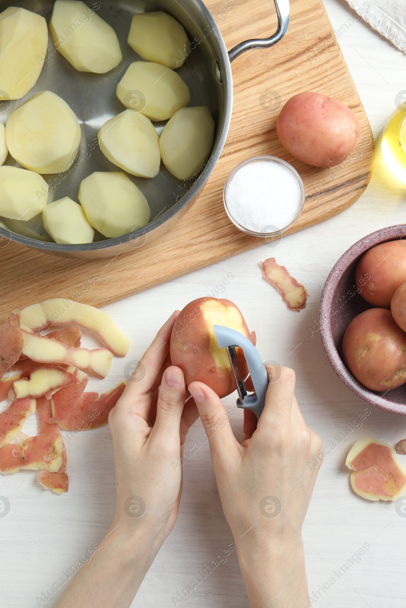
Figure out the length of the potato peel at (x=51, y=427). About 0.079 m.
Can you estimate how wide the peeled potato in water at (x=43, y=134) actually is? About 0.059 m.
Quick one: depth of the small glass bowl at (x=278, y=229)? About 0.497 m.
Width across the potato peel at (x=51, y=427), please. About 0.029 m.
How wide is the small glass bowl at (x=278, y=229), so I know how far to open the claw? About 0.065 m.
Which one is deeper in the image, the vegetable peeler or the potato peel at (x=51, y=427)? The potato peel.
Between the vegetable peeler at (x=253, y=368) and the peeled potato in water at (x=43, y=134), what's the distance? About 0.241 m.
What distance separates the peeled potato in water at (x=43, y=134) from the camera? About 0.479 m.
